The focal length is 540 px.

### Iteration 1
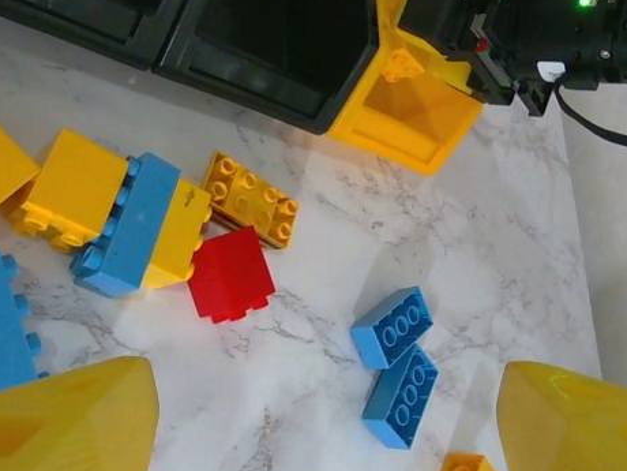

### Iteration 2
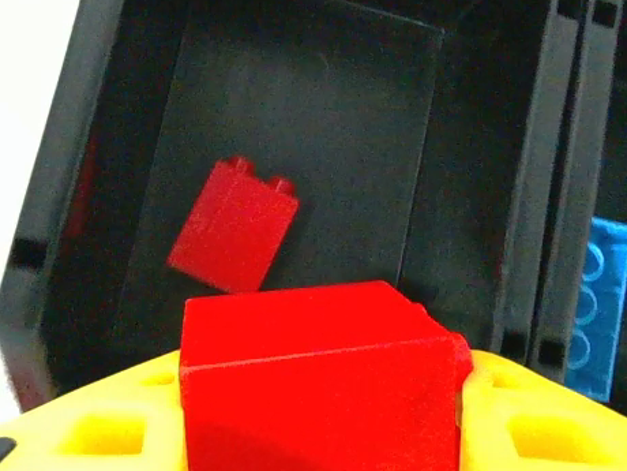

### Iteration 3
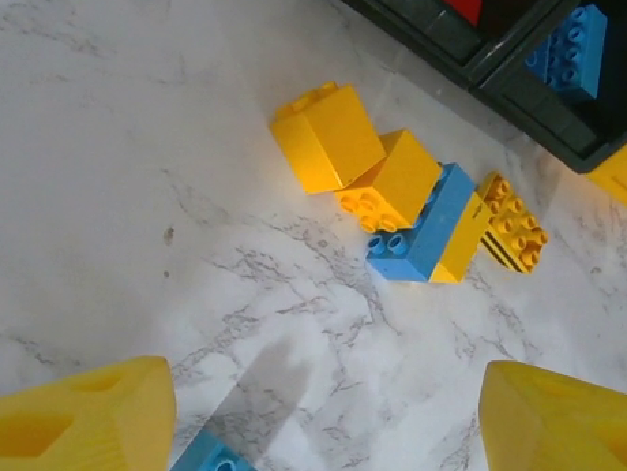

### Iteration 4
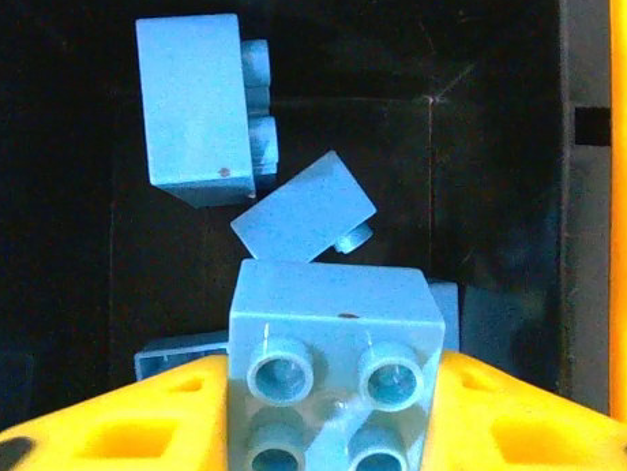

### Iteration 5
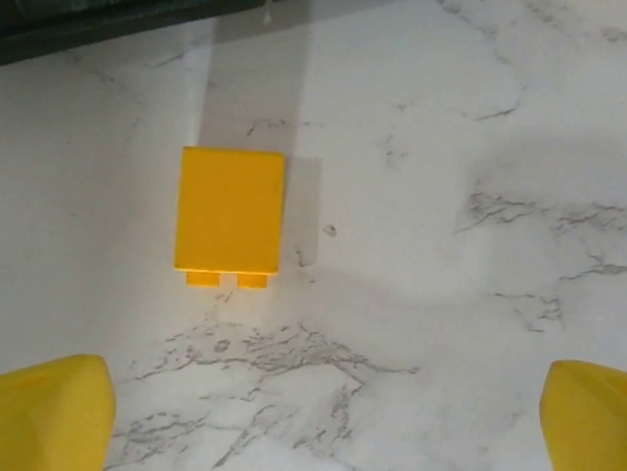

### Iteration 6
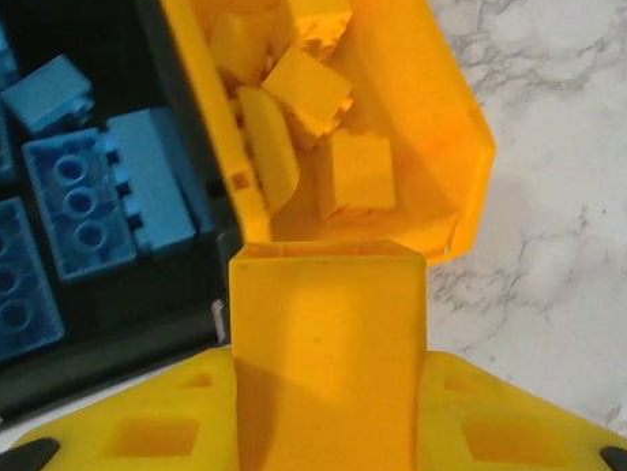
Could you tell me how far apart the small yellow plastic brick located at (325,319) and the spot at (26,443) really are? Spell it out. Four centimetres.
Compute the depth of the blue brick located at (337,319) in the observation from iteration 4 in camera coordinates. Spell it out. Eight centimetres.
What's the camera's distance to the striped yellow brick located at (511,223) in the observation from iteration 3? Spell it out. Thirty-two centimetres.
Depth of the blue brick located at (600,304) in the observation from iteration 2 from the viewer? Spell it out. Nineteen centimetres.
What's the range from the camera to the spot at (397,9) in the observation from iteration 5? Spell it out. Twenty-one centimetres.
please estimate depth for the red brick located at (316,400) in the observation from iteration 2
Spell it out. Seven centimetres.
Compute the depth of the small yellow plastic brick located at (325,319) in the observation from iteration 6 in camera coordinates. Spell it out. Eight centimetres.
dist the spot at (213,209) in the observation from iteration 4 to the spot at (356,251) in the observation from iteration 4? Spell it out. Five centimetres.
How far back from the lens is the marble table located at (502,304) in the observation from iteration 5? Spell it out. Twenty centimetres.
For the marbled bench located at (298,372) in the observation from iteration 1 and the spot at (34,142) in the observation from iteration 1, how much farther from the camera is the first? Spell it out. Eight centimetres.
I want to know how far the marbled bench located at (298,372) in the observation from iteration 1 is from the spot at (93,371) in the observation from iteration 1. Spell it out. Twenty-five centimetres.
